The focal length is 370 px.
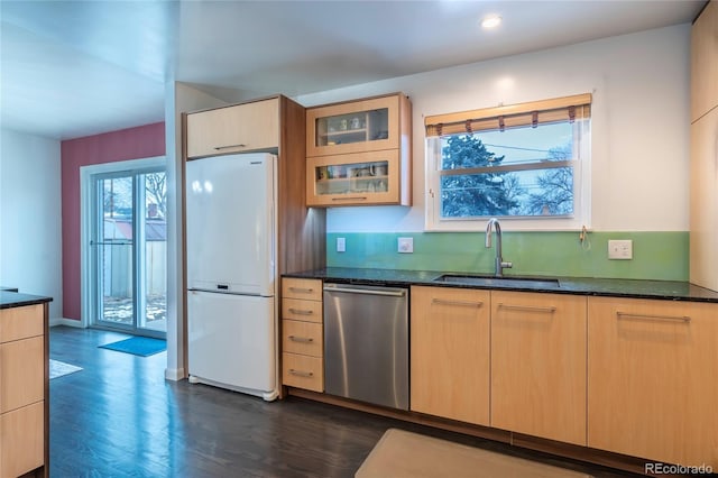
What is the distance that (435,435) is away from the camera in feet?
7.18

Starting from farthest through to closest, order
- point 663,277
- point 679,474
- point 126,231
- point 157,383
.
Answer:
point 126,231, point 157,383, point 663,277, point 679,474

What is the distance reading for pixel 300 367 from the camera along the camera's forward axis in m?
2.62

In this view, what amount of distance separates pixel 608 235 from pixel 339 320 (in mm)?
1808

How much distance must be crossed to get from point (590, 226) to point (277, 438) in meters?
2.34

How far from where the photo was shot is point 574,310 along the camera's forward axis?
1883 mm

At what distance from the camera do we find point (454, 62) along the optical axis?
8.65 ft

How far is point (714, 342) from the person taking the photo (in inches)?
64.6

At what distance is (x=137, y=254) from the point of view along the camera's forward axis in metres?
4.39

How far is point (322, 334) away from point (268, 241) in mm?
750

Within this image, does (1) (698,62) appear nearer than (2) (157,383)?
Yes

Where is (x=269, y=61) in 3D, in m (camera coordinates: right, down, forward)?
(-0.64, -1.28, 2.65)

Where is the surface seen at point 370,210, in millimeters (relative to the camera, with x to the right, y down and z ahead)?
(96, -233, 2998)

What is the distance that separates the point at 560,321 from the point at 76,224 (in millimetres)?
5593

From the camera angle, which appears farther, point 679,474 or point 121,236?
point 121,236

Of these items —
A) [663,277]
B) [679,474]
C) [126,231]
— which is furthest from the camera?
[126,231]

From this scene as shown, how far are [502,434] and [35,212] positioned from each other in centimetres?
572

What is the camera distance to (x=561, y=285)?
81.7 inches

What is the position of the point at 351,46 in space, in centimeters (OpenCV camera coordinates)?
(-5, -126, 241)

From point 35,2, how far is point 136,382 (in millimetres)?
2629

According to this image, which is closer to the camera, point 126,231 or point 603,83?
point 603,83

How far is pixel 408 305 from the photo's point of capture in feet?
7.45

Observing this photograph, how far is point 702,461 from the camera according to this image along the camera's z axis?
1673 millimetres
